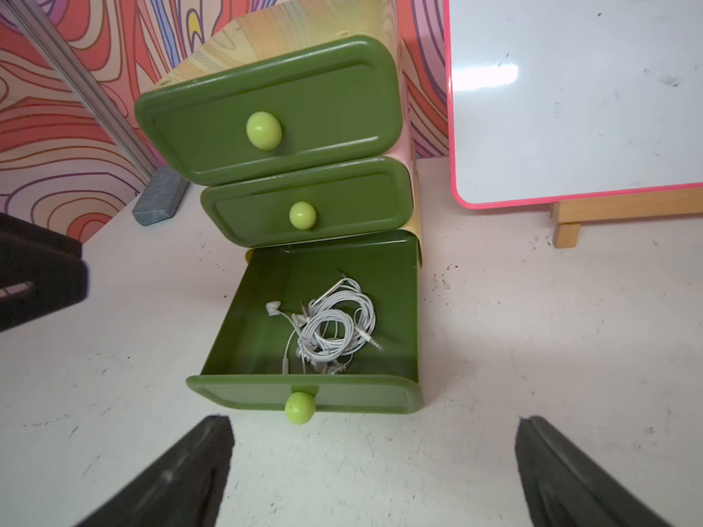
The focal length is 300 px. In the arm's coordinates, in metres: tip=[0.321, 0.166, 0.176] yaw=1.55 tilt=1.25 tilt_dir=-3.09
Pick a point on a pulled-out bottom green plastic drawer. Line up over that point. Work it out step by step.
Pulled-out bottom green plastic drawer: pixel (241, 380)
Where the gripper would land: (426, 514)
Gap right in the picture: about -0.140 m
Gap up in the picture: about 0.076 m
Picture right, in the arm's axes = (cos(yaw), sin(yaw)) = (cos(1.55), sin(1.55)) = (0.021, 1.000)
Picture up, in the arm's axes = (-sin(yaw), cos(yaw)) = (-1.000, 0.021)
Move = gap right * picture right + gap up * picture up = -0.140 * (0.021, 1.000) + 0.076 * (-1.000, 0.021) = (-0.079, -0.138) m
New position = tip + move = (0.321, 0.166) + (-0.079, -0.138) = (0.242, 0.028) m
Distance to move = sqrt((-0.079)^2 + (-0.138)^2) = 0.159 m
Lined up before moving (within 0.02 m)? 0.159 >= 0.02, so no
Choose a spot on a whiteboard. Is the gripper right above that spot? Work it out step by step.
Whiteboard: pixel (604, 96)
Where the gripper would land: (426, 514)
Gap right in the picture: about 0.201 m
Gap up in the picture: about 0.263 m
Picture right, in the arm's axes = (cos(yaw), sin(yaw)) = (cos(1.55), sin(1.55)) = (0.021, 1.000)
Picture up, in the arm's axes = (-sin(yaw), cos(yaw)) = (-1.000, 0.021)
Move = gap right * picture right + gap up * picture up = 0.201 * (0.021, 1.000) + 0.263 * (-1.000, 0.021) = (-0.259, 0.207) m
New position = tip + move = (0.321, 0.166) + (-0.259, 0.207) = (0.062, 0.373) m
Distance to move = sqrt((-0.259)^2 + 0.207^2) = 0.332 m
Lined up (within 0.02 m)? 0.332 >= 0.02, so no
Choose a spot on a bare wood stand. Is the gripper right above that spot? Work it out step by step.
Bare wood stand: pixel (648, 201)
Where the gripper would land: (426, 514)
Gap right in the picture: about 0.240 m
Gap up in the picture: about 0.213 m
Picture right, in the arm's axes = (cos(yaw), sin(yaw)) = (cos(1.55), sin(1.55)) = (0.021, 1.000)
Picture up, in the arm's axes = (-sin(yaw), cos(yaw)) = (-1.000, 0.021)
Move = gap right * picture right + gap up * picture up = 0.240 * (0.021, 1.000) + 0.213 * (-1.000, 0.021) = (-0.208, 0.244) m
New position = tip + move = (0.321, 0.166) + (-0.208, 0.244) = (0.113, 0.410) m
Distance to move = sqrt((-0.208)^2 + 0.244^2) = 0.321 m
Lined up (within 0.02 m)? 0.321 >= 0.02, so no
